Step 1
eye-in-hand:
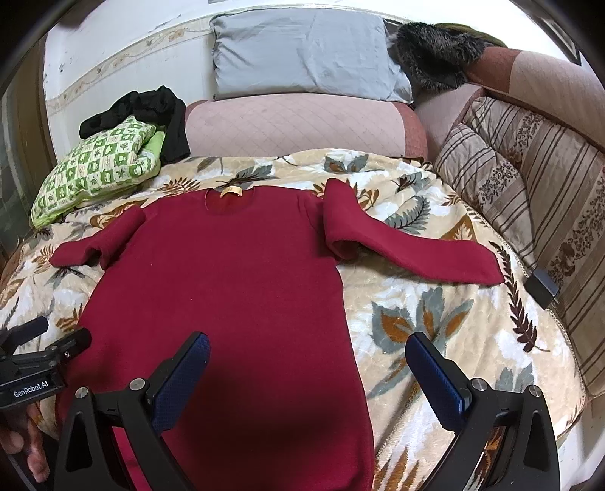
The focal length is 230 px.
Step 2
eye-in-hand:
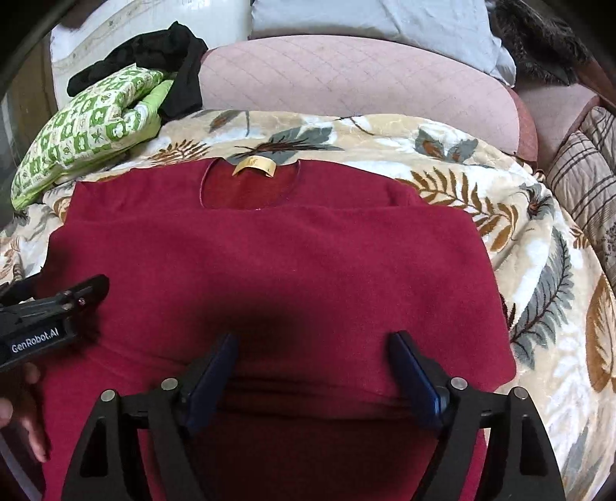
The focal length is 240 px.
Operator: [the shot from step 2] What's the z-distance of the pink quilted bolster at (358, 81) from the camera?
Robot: about 0.279 m
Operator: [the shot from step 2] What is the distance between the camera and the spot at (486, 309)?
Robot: about 0.102 m
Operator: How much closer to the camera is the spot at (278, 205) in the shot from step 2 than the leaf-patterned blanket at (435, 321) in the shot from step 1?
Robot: 0.054 m
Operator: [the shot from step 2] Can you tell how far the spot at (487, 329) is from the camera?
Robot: about 0.095 m
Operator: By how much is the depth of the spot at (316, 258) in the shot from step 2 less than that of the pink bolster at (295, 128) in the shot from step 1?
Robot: 0.393 m
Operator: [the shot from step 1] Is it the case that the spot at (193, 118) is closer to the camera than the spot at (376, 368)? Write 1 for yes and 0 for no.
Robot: 0
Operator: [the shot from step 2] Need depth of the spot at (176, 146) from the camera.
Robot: about 0.316 m
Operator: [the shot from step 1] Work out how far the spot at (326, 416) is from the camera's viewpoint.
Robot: about 0.165 m
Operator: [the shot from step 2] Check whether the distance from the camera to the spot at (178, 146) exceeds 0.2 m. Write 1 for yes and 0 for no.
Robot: 1
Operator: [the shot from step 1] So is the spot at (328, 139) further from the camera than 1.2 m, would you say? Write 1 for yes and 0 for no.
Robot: 0
